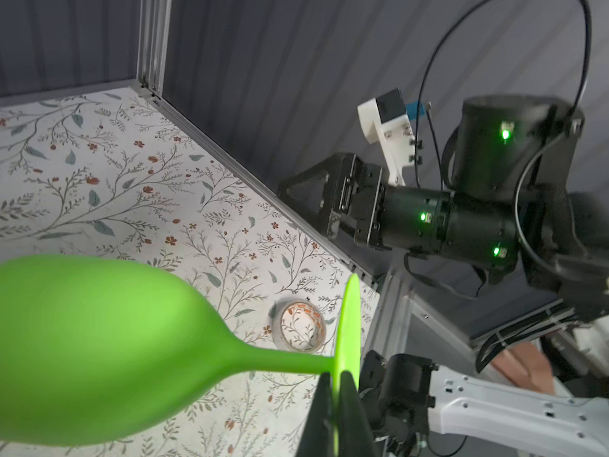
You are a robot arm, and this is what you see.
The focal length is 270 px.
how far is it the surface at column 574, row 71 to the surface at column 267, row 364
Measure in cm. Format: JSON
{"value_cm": 53.0}
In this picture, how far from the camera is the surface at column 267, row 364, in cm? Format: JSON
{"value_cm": 9.8}
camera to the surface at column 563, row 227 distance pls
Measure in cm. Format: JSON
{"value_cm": 17.4}
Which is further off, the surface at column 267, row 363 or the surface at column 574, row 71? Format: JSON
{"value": "surface at column 574, row 71"}
